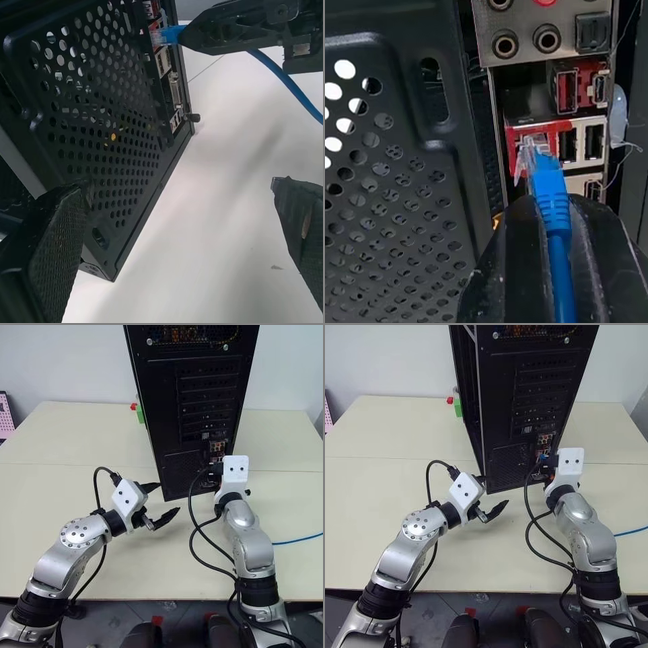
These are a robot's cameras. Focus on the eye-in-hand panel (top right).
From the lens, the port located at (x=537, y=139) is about 4.4 in away.
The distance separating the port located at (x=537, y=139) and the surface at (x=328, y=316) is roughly 4.5 in.
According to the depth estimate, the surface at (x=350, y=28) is 4.0 in from the camera.
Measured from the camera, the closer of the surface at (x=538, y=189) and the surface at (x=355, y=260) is the surface at (x=538, y=189).
